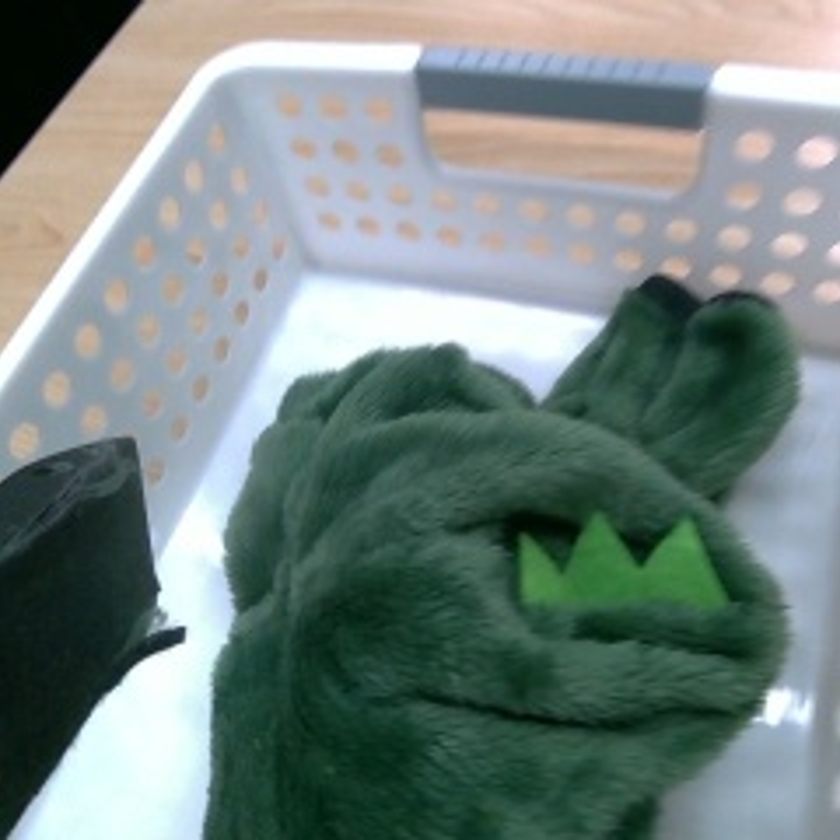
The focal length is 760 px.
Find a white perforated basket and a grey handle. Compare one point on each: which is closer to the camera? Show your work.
White perforated basket: pixel (250, 229), depth ~ 24.4 cm
Grey handle: pixel (561, 85), depth ~ 19.6 cm
Compare the depths: 19.6 < 24.4
Closer: grey handle
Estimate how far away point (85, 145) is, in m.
0.351
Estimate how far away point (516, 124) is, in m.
0.308
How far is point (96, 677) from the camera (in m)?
0.076
